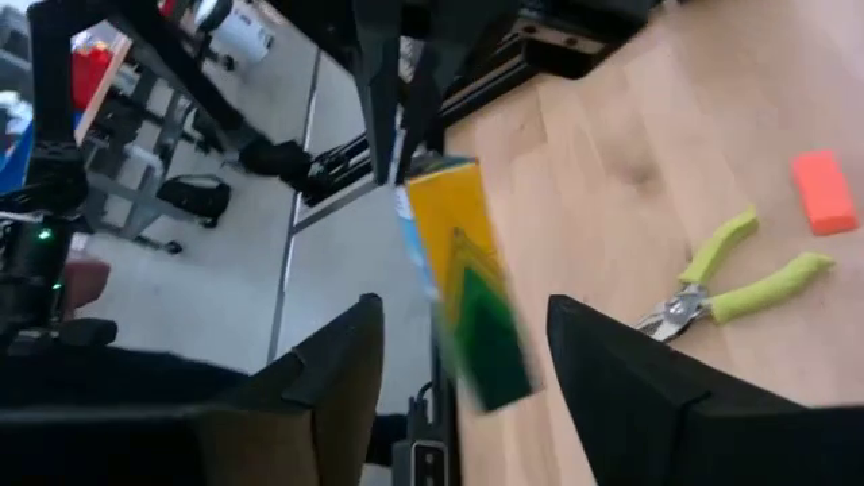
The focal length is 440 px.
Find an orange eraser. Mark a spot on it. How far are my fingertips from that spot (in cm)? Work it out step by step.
Where the fingertips would meet: at (472, 314), depth ≈ 10.9 cm
Orange eraser: at (824, 188), depth ≈ 29.4 cm
Ahead = object depth − fingertip depth = 29.4 − 10.9 = 18.5 cm
Right of the fingertips ≈ 25.6 cm
Down from the fingertips ≈ -5.3 cm
Straight-line distance = √(ahead² + right² + down²) = √(18.5² + 25.6² + (-5.3)²) = 32.0 cm
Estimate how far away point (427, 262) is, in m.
0.153
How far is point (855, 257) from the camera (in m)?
0.278
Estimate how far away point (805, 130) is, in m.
0.323
